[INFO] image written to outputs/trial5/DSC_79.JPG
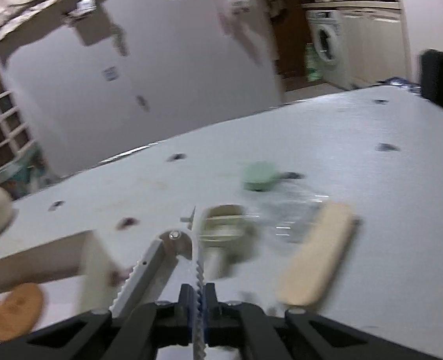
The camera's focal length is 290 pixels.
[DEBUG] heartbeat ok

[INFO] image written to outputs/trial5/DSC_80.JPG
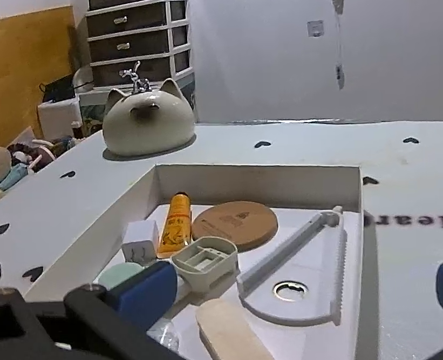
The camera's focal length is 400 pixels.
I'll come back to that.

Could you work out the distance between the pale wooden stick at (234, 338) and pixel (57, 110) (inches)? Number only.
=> 51.2
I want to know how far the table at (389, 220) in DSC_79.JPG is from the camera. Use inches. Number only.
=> 10.5
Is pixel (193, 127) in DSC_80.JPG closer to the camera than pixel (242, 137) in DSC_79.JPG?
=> No.
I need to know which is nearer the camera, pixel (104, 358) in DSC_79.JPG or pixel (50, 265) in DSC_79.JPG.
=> pixel (104, 358) in DSC_79.JPG
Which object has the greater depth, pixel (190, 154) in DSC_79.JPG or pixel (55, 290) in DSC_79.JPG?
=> pixel (190, 154) in DSC_79.JPG
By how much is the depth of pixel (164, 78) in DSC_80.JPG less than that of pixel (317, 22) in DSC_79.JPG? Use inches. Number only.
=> 48.4
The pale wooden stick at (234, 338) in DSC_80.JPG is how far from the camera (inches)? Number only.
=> 11.3
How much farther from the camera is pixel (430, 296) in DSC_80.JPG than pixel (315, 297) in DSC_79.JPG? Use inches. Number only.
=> 3.8
